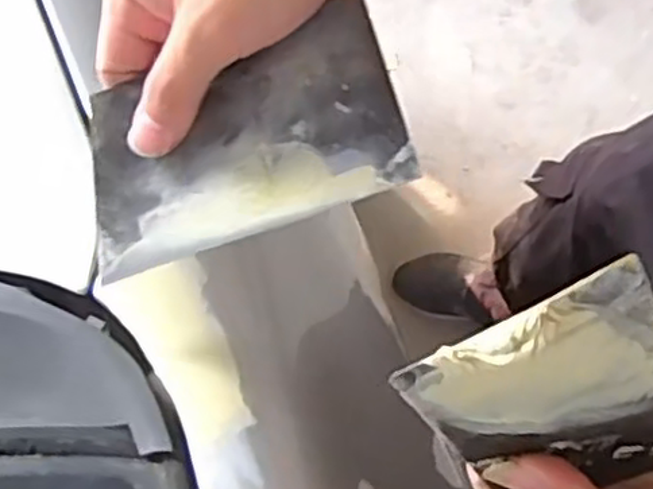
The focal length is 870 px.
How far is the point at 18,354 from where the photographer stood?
0.379 metres

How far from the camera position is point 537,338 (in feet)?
0.780

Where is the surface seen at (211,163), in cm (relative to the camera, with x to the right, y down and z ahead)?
(-4.5, -3.2, 34.0)

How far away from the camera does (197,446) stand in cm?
35.0

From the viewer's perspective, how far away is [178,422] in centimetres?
35.9

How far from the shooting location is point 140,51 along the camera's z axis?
0.341 meters

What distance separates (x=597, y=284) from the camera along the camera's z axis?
23.9cm

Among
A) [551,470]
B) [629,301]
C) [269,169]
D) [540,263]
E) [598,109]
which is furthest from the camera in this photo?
[598,109]

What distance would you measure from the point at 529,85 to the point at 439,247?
1.122 feet

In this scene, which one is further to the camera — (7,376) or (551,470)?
(7,376)

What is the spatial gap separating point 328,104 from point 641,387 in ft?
0.487

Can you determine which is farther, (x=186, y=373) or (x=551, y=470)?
(x=186, y=373)

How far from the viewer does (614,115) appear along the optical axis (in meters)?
1.421

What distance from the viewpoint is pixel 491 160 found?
4.692 ft

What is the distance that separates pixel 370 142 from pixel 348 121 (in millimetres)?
11

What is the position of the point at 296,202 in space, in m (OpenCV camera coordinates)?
(-0.012, -0.016, 0.331)

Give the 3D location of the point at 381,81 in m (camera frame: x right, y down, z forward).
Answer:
(0.020, -0.061, 0.323)

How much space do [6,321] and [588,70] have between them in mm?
1257

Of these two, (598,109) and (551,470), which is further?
(598,109)

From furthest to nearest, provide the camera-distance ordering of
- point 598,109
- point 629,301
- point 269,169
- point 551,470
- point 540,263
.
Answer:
point 598,109
point 540,263
point 269,169
point 551,470
point 629,301

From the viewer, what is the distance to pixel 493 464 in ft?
0.958

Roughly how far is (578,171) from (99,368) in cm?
51.3

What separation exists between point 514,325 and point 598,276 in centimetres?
2.6
